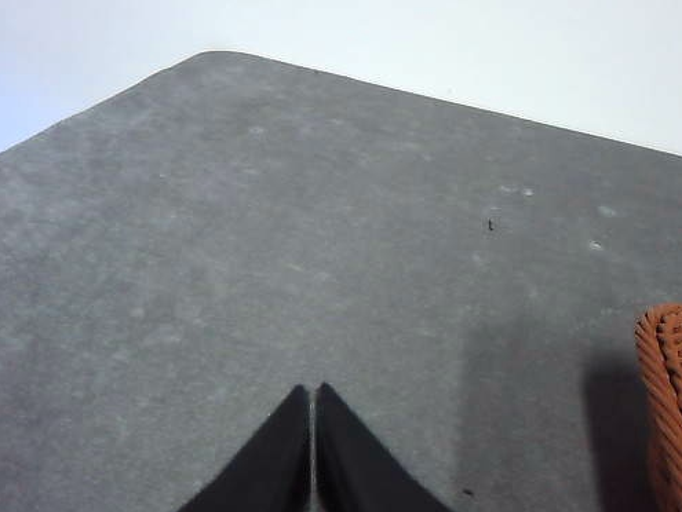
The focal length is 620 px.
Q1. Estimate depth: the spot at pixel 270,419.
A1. Approximately 11.1 centimetres.

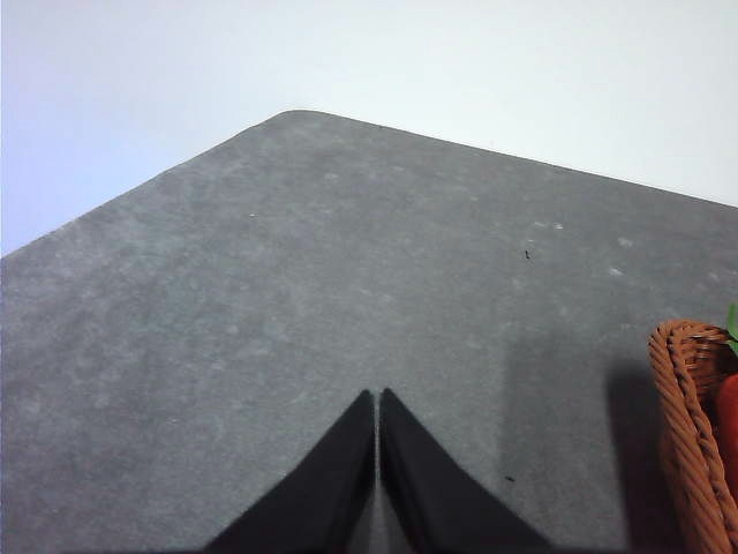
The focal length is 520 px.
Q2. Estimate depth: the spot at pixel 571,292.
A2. Approximately 43.9 centimetres.

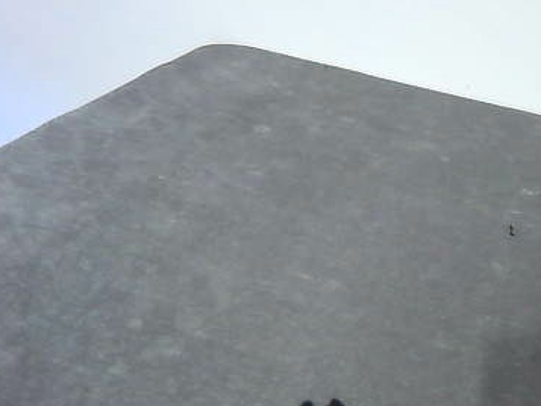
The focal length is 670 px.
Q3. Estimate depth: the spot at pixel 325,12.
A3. Approximately 74.4 centimetres.

